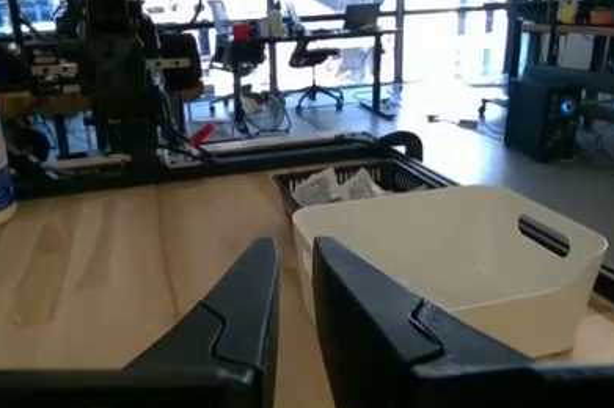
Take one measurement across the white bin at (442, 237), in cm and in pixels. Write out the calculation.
Physical size ~ 20.4 cm
Edges: (295, 237), (593, 284)
Size in pixels = sqrt((593 - 295)**2 + (284 - 237)**2) = 302 px
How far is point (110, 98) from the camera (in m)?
0.560
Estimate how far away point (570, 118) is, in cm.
325.6
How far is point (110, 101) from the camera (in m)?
0.561
